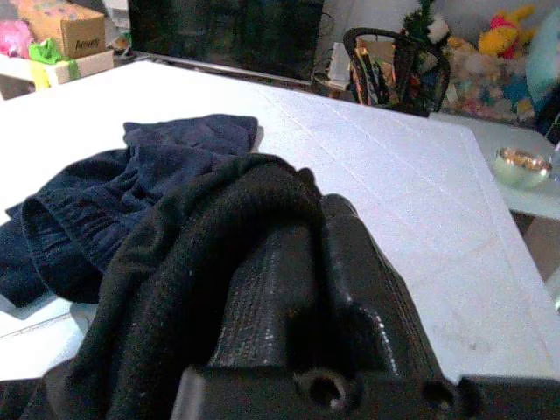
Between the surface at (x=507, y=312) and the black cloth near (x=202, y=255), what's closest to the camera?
The black cloth near (x=202, y=255).
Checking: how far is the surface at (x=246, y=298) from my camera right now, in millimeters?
62 millimeters.
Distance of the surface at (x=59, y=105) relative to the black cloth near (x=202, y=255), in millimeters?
616 millimeters.
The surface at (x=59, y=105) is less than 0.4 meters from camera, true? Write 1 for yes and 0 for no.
0
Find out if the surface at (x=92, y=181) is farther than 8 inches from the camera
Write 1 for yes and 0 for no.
1
